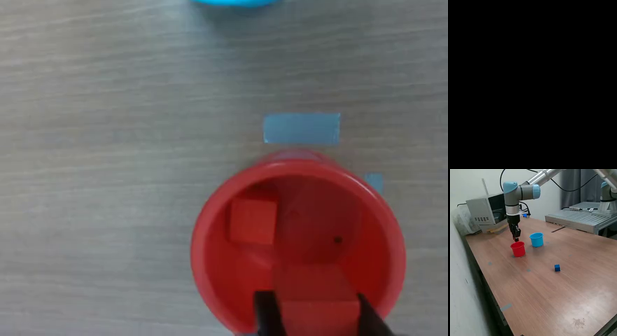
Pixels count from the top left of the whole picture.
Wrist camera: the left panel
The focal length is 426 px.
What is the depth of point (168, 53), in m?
0.26
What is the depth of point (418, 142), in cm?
24.3
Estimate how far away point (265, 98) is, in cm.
25.1
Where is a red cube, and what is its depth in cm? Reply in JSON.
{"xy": [315, 302], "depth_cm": 13.5}
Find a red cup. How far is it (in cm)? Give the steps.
Pixel: (209, 279)
Opposite edges: (191, 250), (399, 226)
Size in pixels = √((399 − 191)² + (250 − 226)²) = 209 px
Real size ≈ 9.2 cm
Distance = focal length × real size / size in pixels = 426 × 9.2 / 209 = 18.8 cm
